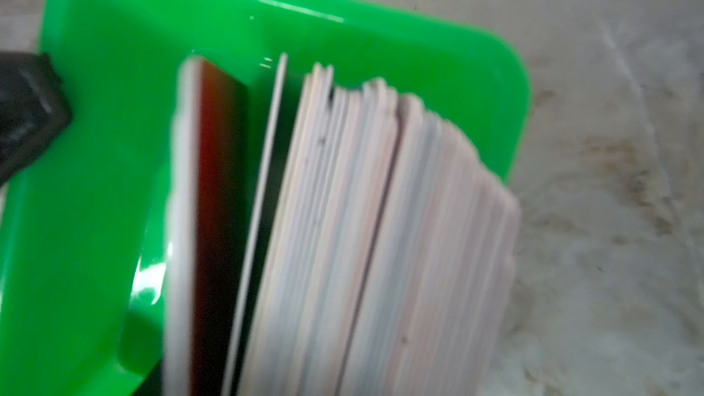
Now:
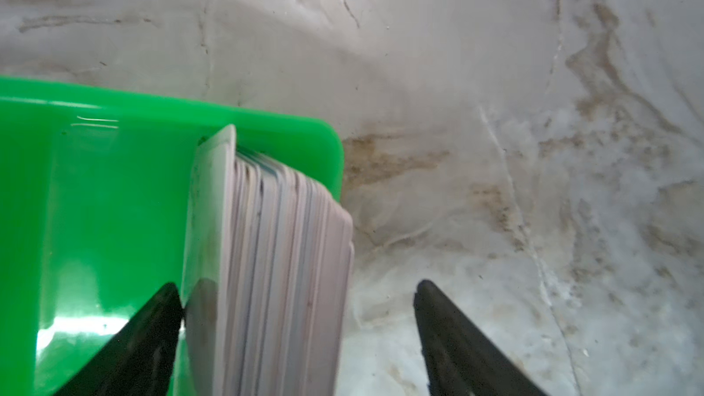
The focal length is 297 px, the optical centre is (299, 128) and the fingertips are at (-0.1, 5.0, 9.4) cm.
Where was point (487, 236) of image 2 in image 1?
[612, 212]
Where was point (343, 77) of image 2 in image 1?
out of view
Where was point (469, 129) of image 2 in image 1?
[586, 58]
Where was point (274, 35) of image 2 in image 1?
out of view
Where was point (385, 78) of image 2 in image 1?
out of view
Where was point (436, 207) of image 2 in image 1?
[533, 170]
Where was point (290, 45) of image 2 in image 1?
out of view
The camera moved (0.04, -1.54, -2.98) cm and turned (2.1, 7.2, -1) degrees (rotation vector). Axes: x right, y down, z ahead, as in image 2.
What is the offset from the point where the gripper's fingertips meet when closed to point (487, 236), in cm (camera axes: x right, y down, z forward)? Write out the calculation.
Match in image 1: (612, 212)
Lens distortion: small
With the camera's turn undone = (612, 212) rotated by (-2.1, -7.2, 1) degrees = (543, 218)
Parallax in x = 543 - 487 = 56 px
Pixels from centre = 543 - 299 = 244 px
Depth = (focal length × move right - pixels from centre × move ahead) / parallax = (297 × 0.04 - 244 × (-2.98)) / 56 = (11.88 - (-727.12)) / 56 = 739 / 56 = 13.2 cm
Right of the camera ≈ 8.4 cm
Down from the camera ≈ 4.5 cm
Offset = (right, down, depth) - fingertips = (8.4, 4.5, 13.2) - (-0.1, 5.0, 9.4) = (8.5, -0.5, 3.8) cm
If I closed now, would that point be between the fingertips? no
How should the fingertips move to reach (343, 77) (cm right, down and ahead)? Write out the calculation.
Match in image 1: out of view, so can't triangulate
Depth ≈ 12.9 cm
Right of the camera = (x - centre x) × depth / focal length = (343 - 299) × 12.9 / 297 = 1.9 cm
Down from the camera = (y - centre y) × depth / focal length = (77 - 128) × 12.9 / 297 = -2.2 cm
Offset = (right, down, depth) - fingertips = (1.9, -2.2, 12.9) - (-0.1, 5.0, 9.4) = (2.0, -7.2, 3.5) cm
If I closed now, would that point be between the fingertips? no
